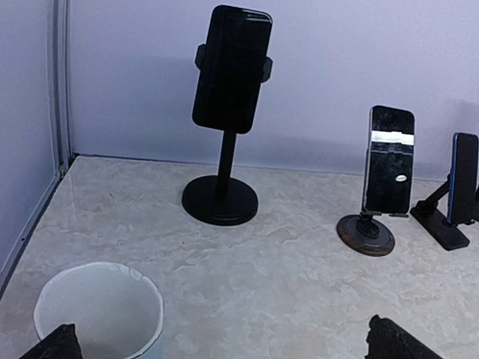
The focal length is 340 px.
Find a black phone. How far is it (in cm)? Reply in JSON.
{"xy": [233, 58], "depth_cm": 36.7}
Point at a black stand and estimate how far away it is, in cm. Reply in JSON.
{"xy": [425, 212], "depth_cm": 53.4}
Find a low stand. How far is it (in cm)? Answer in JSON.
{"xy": [361, 233], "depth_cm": 46.0}
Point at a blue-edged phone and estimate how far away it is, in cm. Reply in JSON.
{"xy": [464, 173], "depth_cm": 44.7}
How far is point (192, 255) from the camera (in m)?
0.40
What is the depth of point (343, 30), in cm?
53.2
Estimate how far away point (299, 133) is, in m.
0.63
